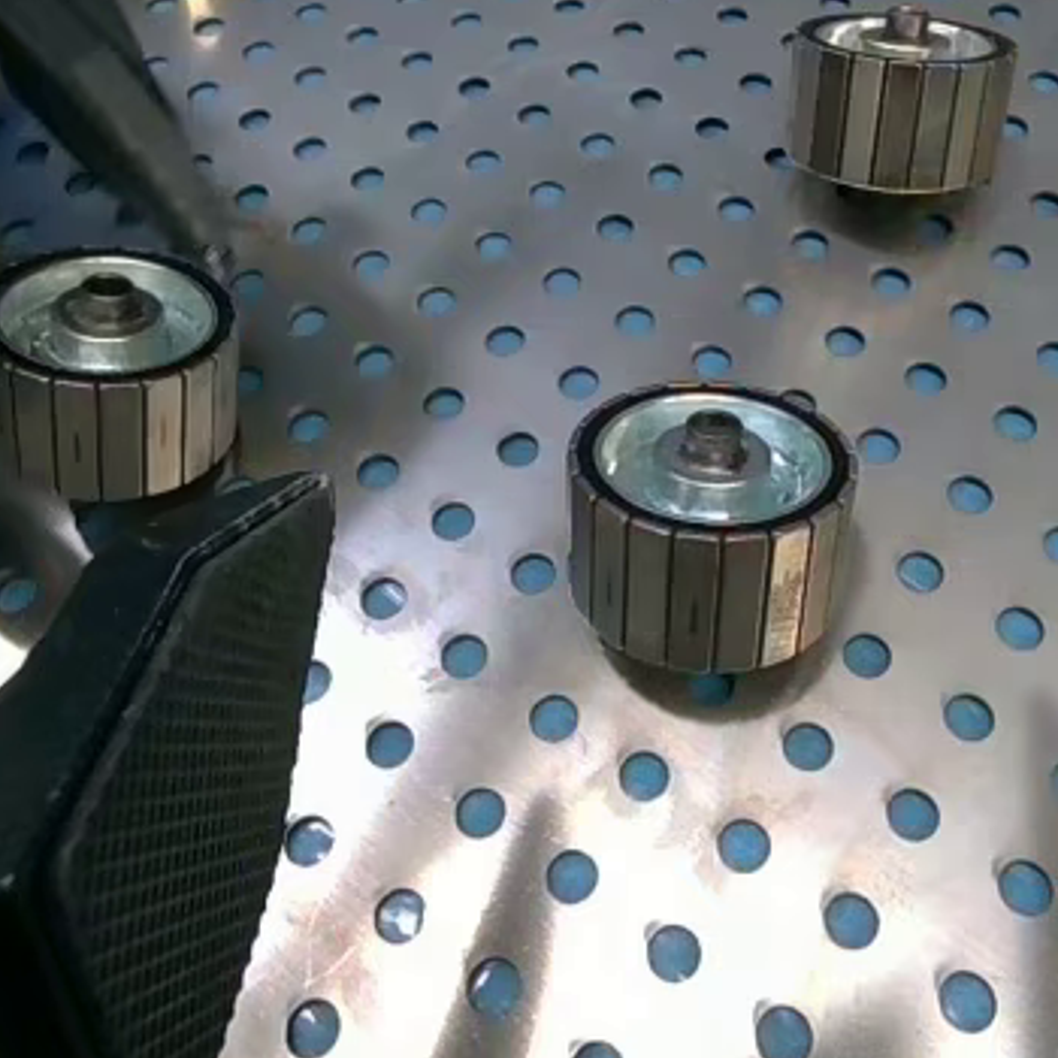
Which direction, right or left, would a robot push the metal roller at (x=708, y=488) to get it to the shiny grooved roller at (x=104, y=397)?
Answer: left
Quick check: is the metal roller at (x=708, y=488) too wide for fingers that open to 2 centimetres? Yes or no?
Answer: yes
